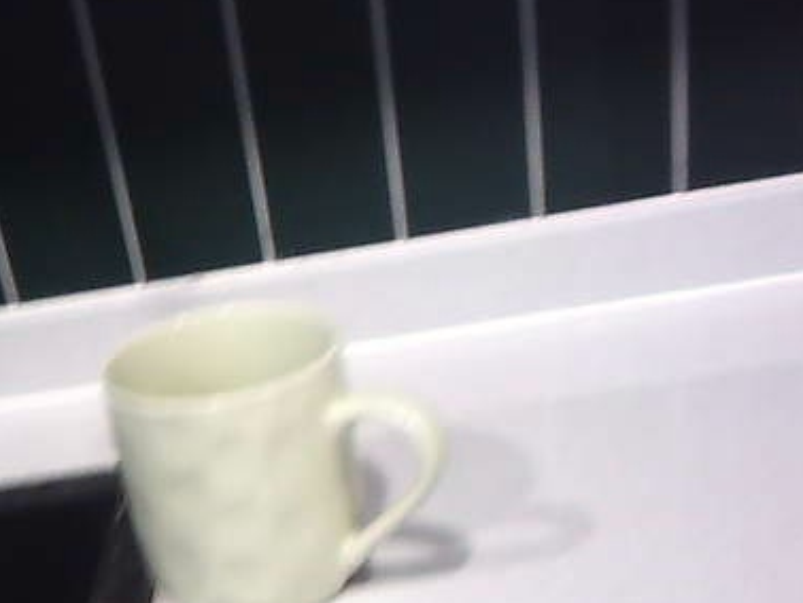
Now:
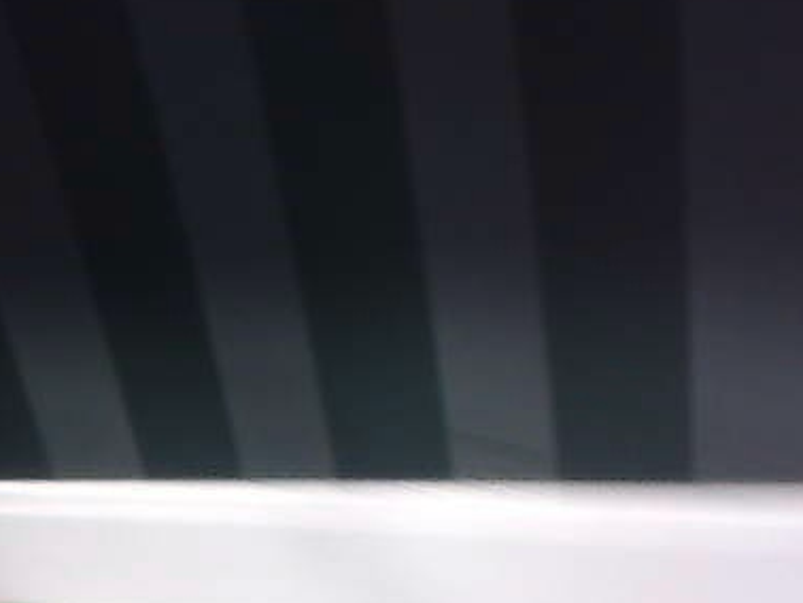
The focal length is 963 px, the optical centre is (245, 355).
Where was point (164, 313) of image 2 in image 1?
[38, 168]
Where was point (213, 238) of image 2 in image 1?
[67, 114]
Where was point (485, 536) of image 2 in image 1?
[251, 282]
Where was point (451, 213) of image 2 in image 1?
[206, 83]
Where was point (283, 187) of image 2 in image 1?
[107, 76]
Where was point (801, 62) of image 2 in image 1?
out of view
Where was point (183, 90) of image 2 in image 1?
[41, 20]
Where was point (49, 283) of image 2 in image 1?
out of view
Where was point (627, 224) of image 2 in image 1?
[301, 80]
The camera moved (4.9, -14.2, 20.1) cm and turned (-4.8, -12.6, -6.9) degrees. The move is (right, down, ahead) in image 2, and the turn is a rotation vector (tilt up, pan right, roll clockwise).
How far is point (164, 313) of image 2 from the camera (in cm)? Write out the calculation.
Same point in image 1: (38, 168)
Lens distortion: small
Corrected for the turn = (38, 168) rotated by (4.8, 12.6, 6.9) degrees = (279, 76)
Shift in y = 76 - 313 = -237 px
Pixels from centre = 76 - 355 = -279 px
Depth = (focal length · move down - pixels from centre · move ahead) / shift = (963 · (-14.2) - (-279) · 20.1) / (-237) = (-13674.6 - (-5607.9)) / (-237) = -8066.7 / (-237) = 34.0 cm
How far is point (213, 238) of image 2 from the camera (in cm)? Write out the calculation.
Same point in image 1: (67, 114)
Lens distortion: small
Corrected for the turn = (67, 114) rotated by (4.8, 12.6, 6.9) degrees = (314, 23)
Shift in y = 23 - 238 = -215 px
Pixels from centre = 23 - 355 = -332 px
Depth = (focal length · move down - pixels from centre · move ahead) / shift = (963 · (-14.2) - (-332) · 20.1) / (-215) = (-13674.6 - (-6673.2)) / (-215) = -7001.4 / (-215) = 32.6 cm
